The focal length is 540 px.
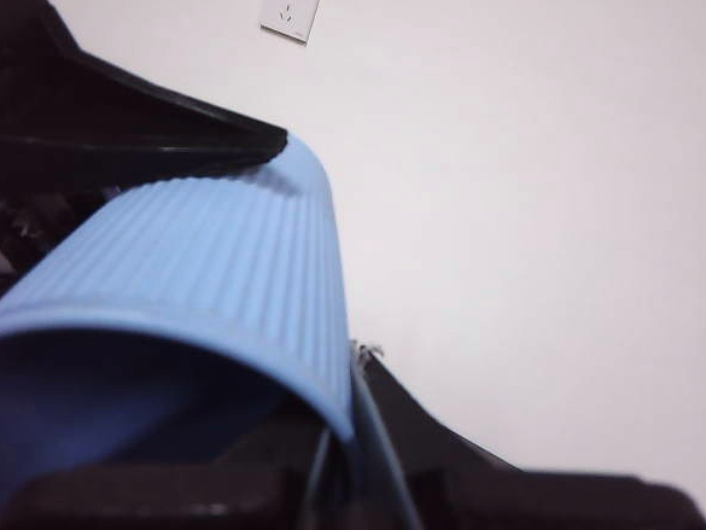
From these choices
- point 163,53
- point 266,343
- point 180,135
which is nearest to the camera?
point 266,343

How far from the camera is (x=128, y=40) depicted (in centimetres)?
84.8

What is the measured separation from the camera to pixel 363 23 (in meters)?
0.792

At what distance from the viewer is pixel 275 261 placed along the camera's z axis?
112mm

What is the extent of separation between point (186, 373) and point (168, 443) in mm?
22

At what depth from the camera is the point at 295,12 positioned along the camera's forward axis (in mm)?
818

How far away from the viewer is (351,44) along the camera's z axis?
799mm

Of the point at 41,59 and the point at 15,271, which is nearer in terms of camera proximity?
the point at 41,59

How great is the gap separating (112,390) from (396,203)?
27.09 inches

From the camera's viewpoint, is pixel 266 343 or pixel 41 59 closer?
pixel 266 343

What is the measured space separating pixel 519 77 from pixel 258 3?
39.9 cm

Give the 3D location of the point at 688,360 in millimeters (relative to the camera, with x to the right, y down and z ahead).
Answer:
(468, 133, 764)

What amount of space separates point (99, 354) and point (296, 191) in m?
0.069

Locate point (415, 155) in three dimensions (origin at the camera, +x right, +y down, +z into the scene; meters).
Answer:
(0.093, -0.163, 0.803)

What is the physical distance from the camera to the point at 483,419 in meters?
0.819

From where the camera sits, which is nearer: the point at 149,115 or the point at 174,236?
the point at 174,236

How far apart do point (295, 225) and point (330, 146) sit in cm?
71.3

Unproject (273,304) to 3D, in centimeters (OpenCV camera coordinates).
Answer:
(-1.5, 0.7, 10.0)

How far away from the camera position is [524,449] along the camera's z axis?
32.06 inches

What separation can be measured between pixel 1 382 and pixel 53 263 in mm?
37

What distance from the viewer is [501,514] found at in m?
0.055

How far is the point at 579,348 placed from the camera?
0.785 metres

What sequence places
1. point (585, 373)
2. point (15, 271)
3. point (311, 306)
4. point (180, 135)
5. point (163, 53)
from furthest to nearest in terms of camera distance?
point (163, 53) → point (585, 373) → point (15, 271) → point (180, 135) → point (311, 306)
